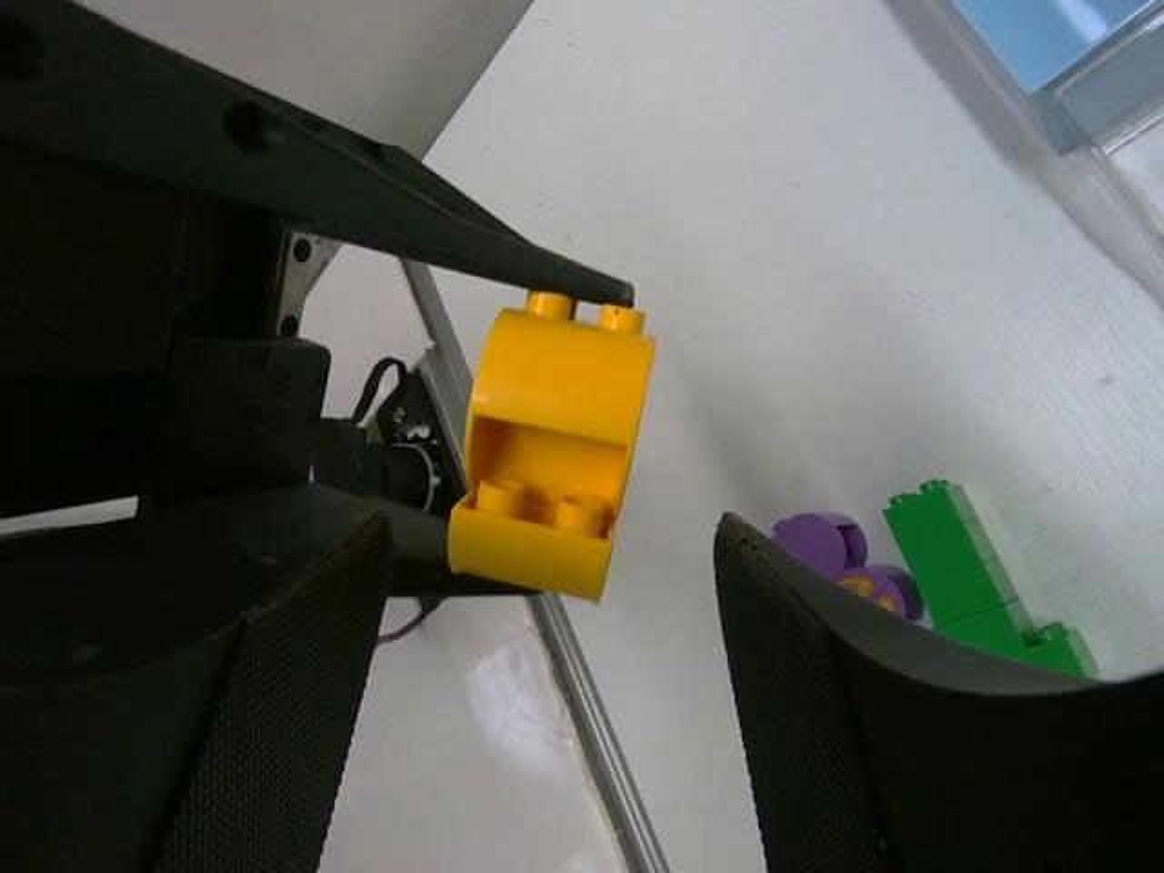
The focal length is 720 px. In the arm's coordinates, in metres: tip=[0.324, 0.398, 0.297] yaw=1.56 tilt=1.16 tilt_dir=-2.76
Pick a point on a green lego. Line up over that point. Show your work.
Green lego: pixel (966, 564)
Spot straight below the gripper: (552, 526)
Error right in the picture ≈ 0.020 m
Error up in the picture ≈ -0.014 m
Picture right, in the arm's axes = (cos(yaw), sin(yaw)) = (cos(1.56), sin(1.56)) = (0.011, 1.000)
Picture up, in the arm's axes = (-sin(yaw), cos(yaw)) = (-1.000, 0.011)
Move = error right * picture right + error up * picture up = 0.020 * (0.011, 1.000) + (-0.014) * (-1.000, 0.011) = (0.014, 0.020) m
Goal = tip + move = (0.324, 0.398) + (0.014, 0.020) = (0.338, 0.418) m
Distance to move = sqrt(0.014^2 + 0.020^2) = 0.024 m
Lined up before moving (within 0.02 m)? 0.024 >= 0.02, so no
